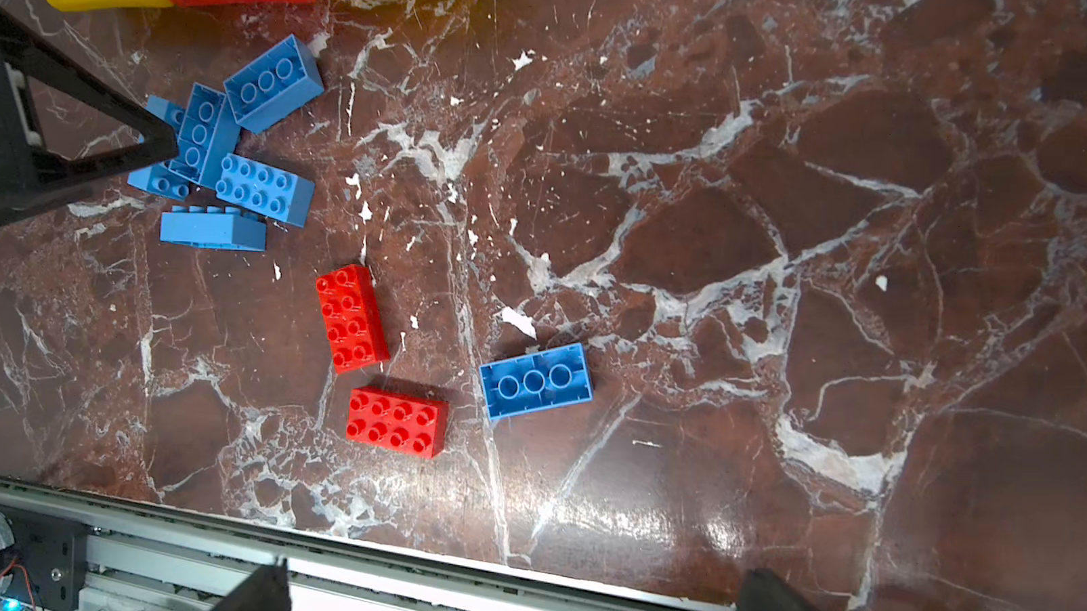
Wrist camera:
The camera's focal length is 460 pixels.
[request] To centre the blue lego at (219, 229) in the photo, should the blue lego at (219, 229) be slid right or left, as seen from the camera?
[reply] right
[request] Taking the top-left corner as the origin, which would have the maximum y pixel coordinate, the blue lego at (219, 229) or the blue brick at (277, 82)?
[reply] the blue lego
